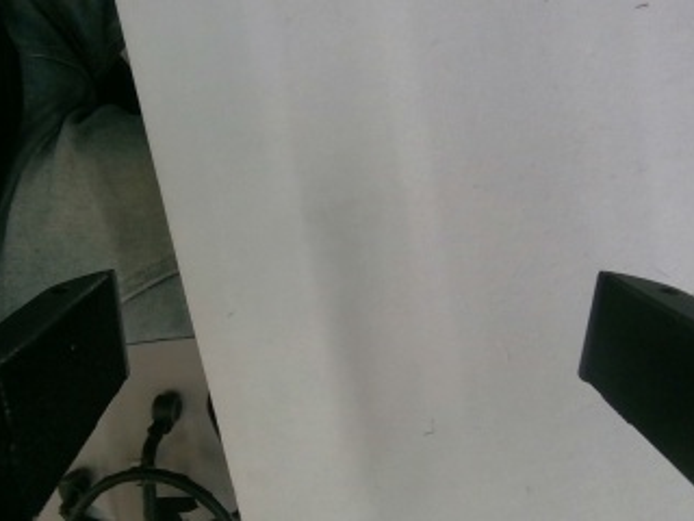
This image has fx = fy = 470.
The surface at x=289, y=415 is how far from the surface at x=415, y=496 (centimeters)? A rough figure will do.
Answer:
7 centimeters
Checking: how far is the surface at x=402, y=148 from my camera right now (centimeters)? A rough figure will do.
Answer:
21 centimeters
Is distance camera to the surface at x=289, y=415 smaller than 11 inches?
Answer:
yes
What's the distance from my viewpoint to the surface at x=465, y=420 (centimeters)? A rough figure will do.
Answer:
22 centimeters
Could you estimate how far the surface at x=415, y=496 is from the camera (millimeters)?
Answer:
226 millimeters
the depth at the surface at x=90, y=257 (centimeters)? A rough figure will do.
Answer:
30 centimeters
